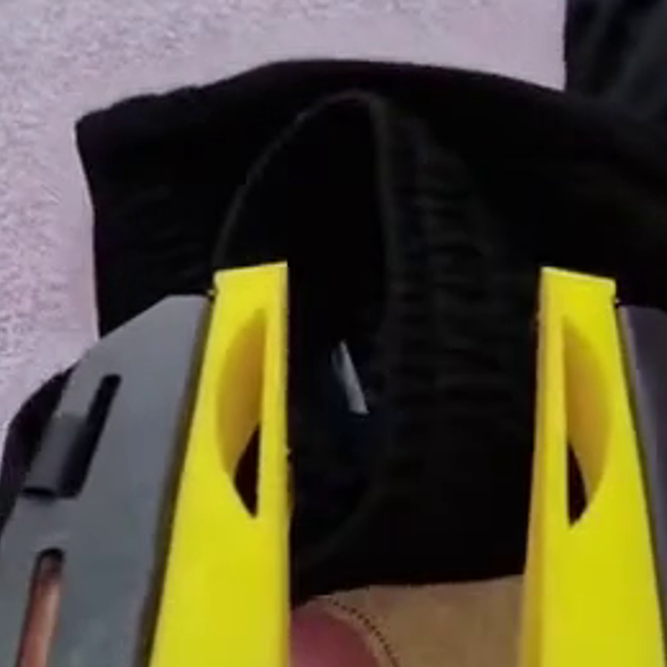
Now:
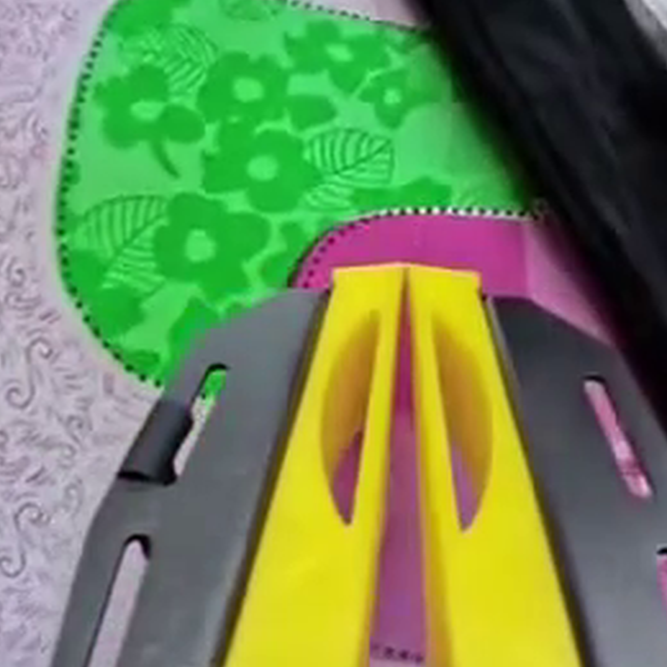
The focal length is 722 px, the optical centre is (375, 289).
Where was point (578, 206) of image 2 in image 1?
hidden
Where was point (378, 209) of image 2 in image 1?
hidden
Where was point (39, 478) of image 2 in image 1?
out of view
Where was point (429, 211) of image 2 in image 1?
hidden
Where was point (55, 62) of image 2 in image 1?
out of view
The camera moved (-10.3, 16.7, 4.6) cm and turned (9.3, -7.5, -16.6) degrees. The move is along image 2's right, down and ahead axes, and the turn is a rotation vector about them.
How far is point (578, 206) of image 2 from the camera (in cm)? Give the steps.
Match in image 1: hidden, so can't triangulate
Depth by eye ≈ 18.8 cm
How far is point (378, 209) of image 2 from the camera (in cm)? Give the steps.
Match in image 1: hidden, so can't triangulate
Depth by eye ≈ 18.3 cm
